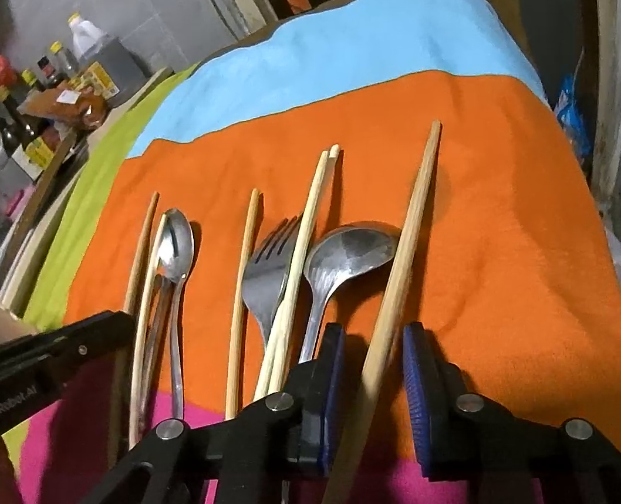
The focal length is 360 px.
- pixel column 354, row 443 distance from lens: 9.7 cm
- d(pixel column 354, row 443, pixel column 593, row 144): 103.5 cm
- camera-to-pixel column 481, row 450 distance: 5.8 cm
- pixel column 593, row 144 camera depth: 72.5 cm
- viewer distance to pixel column 169, row 298: 19.2 cm
